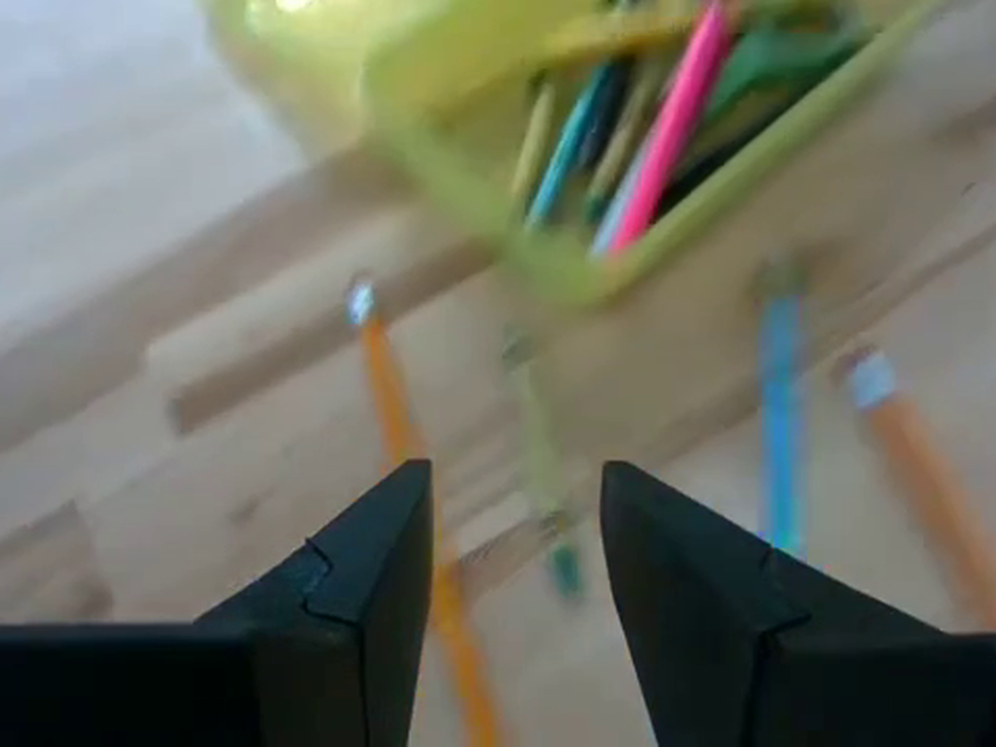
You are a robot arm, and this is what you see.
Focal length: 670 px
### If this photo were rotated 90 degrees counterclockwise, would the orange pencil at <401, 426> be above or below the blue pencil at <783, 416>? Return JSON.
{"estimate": "below"}

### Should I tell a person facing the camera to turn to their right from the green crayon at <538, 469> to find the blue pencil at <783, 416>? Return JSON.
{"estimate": "no"}

